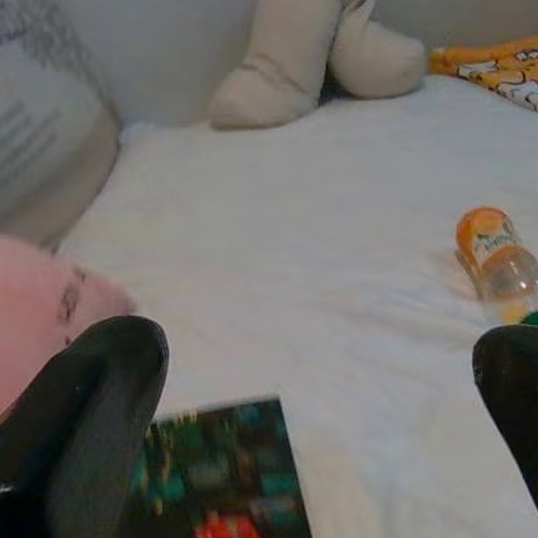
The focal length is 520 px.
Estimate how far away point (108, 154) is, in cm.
101.8
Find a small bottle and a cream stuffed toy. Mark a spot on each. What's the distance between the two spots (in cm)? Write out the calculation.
Small bottle: at (509, 277), depth ~ 47.4 cm
Cream stuffed toy: at (306, 29), depth ~ 105.7 cm
Gap across the image ~ 55.2 cm
Depth gap = 105.7 - 47.4 = 58.3 cm
Straight-line distance = sqrt(gap across the image**2 + depth gap**2) = sqrt(55.2**2 + 58.3**2) = 80.3 cm
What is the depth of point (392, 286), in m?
0.528
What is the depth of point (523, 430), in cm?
8.8
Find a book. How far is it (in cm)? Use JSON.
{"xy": [212, 524], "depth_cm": 32.7}
